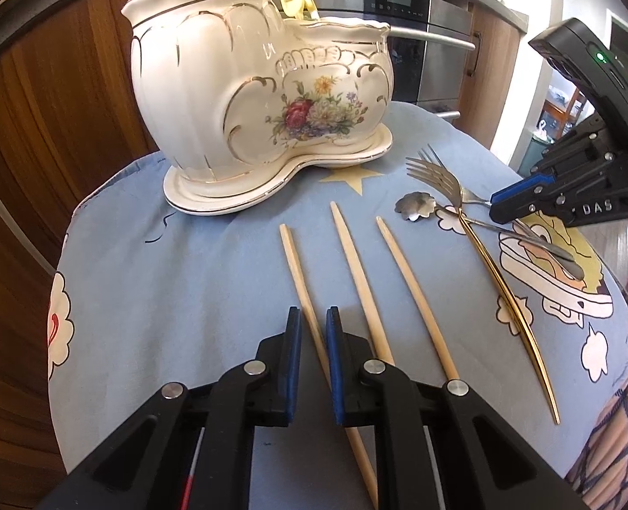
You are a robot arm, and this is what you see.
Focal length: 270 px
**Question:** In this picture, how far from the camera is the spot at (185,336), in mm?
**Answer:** 117 millimeters.

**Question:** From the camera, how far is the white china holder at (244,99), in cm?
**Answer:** 10.7 centimeters.

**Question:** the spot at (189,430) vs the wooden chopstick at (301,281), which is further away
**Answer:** The wooden chopstick at (301,281).

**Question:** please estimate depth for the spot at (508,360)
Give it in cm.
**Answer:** 10.6 centimeters.

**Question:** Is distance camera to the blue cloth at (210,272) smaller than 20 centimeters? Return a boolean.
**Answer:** True

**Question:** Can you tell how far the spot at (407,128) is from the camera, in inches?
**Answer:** 10.0 inches.

